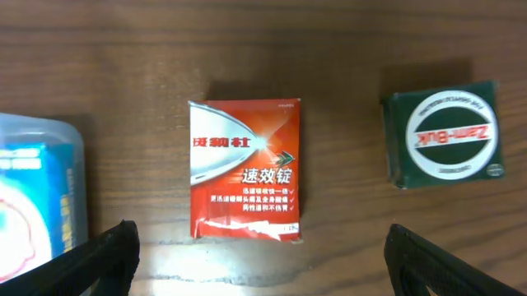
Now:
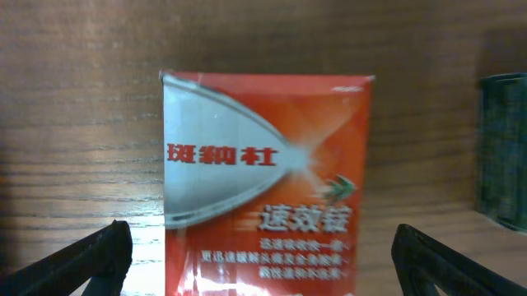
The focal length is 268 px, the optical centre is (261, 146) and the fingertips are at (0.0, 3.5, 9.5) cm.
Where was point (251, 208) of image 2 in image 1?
[237, 171]
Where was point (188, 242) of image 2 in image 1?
[203, 191]
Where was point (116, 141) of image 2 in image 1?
[160, 142]
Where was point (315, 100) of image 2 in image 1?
[269, 112]
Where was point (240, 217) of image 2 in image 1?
[231, 176]
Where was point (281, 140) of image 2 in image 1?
[252, 133]
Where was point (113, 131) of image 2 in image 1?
[159, 137]
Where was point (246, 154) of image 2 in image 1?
[234, 141]
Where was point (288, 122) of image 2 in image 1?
[255, 123]
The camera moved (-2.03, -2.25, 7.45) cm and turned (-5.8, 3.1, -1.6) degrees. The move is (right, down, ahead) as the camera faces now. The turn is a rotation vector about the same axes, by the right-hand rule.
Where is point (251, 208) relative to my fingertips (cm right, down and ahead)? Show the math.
Match in image 1: (237, 171)
Lens distortion: small
Corrected for the turn = (237, 171) rotated by (5.8, -3.1, 1.6) degrees = (222, 143)
Parallax in y = 143 - 208 = -65 px
Pixels from centre = 143 - 146 = -3 px
Depth = (focal length * move down - pixels from centre * move ahead) / parallax = (268 * (-2.25) - (-3) * 7.45) / (-65) = (-603 - (-22.35)) / (-65) = -580.65 / (-65) = 8.9 cm
Right of the camera = (x - centre x) * depth / focal length = (251 - 261) * 8.9 / 268 = -0.3 cm
Down from the camera = (y - centre y) * depth / focal length = (208 - 146) * 8.9 / 268 = 2.1 cm
Offset = (right, down, depth) - fingertips = (-0.3, 2.1, 8.9) - (0.0, 3.5, 9.5) = (-0.3, -1.4, -0.6) cm
Would closing now pinch that exact spot? maybe
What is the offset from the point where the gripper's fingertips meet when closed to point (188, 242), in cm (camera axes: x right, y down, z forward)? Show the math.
Match in image 1: (203, 191)
Lens distortion: small
Corrected for the turn = (203, 191) rotated by (5.8, -3.1, 1.6) degrees = (188, 162)
Parallax in y = 162 - 242 = -80 px
Pixels from centre = 162 - 146 = 16 px
Depth = (focal length * move down - pixels from centre * move ahead) / parallax = (268 * (-2.25) - 16 * 7.45) / (-80) = (-603 - 119.2) / (-80) = -722.2 / (-80) = 9.0 cm
Right of the camera = (x - centre x) * depth / focal length = (188 - 261) * 9.0 / 268 = -2.5 cm
Down from the camera = (y - centre y) * depth / focal length = (242 - 146) * 9.0 / 268 = 3.2 cm
Offset = (right, down, depth) - fingertips = (-2.5, 3.2, 9.0) - (0.0, 3.5, 9.5) = (-2.5, -0.3, -0.5) cm
Would closing now pinch that exact spot? maybe
